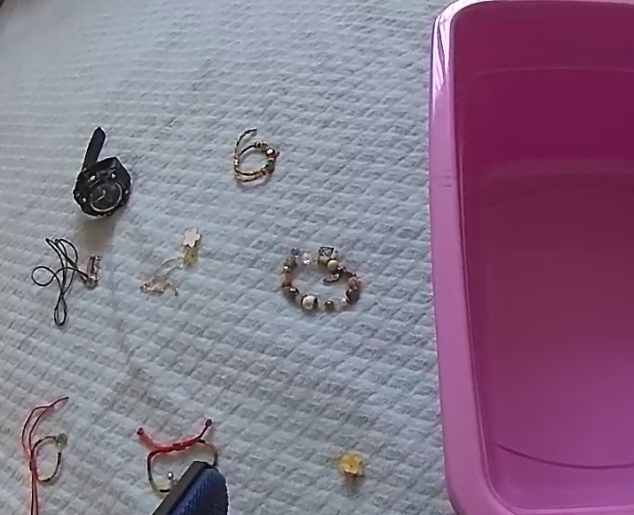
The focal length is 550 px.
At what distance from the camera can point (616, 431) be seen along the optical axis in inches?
14.02

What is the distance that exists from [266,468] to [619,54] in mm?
432

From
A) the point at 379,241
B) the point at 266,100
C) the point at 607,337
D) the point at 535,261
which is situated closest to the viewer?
the point at 607,337

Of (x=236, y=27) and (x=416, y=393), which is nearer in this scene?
(x=416, y=393)

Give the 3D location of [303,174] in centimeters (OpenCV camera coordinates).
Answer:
(-1.5, -8.2, 54.0)

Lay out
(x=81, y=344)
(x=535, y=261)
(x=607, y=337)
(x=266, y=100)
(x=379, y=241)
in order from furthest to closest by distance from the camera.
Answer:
1. (x=266, y=100)
2. (x=81, y=344)
3. (x=379, y=241)
4. (x=535, y=261)
5. (x=607, y=337)

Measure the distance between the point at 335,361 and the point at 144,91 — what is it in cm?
45.9

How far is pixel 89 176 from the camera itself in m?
0.59

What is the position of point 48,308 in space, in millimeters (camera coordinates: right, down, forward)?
(-307, 46, 563)

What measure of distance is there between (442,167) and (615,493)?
0.910 feet

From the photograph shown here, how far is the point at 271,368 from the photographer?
0.46 metres

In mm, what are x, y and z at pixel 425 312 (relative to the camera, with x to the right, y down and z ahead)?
(89, 45, 442)

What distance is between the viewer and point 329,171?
535 millimetres

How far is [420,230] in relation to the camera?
476 millimetres

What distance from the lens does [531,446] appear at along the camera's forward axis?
1.216ft

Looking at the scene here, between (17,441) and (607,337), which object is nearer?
(607,337)

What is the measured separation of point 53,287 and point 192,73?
1.008 ft

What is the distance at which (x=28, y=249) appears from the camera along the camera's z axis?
2.016 feet

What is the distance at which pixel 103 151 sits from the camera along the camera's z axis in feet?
2.12

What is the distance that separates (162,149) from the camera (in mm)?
616

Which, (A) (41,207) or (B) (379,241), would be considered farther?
(A) (41,207)

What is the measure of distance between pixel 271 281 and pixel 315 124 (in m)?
0.18

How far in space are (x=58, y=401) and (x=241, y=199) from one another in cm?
27.9
